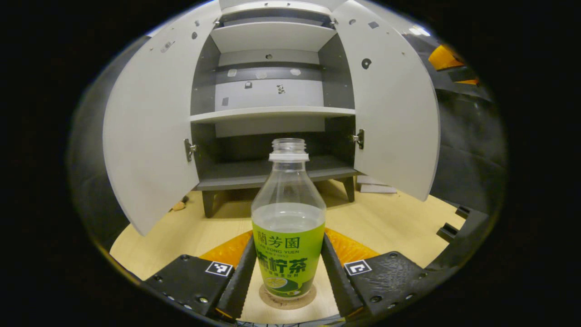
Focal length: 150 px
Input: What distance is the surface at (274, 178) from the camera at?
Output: 10.3 centimetres
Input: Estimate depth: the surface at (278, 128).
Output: 54.7 centimetres
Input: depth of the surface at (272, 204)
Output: 9.6 centimetres
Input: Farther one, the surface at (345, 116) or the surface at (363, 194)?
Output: the surface at (363, 194)
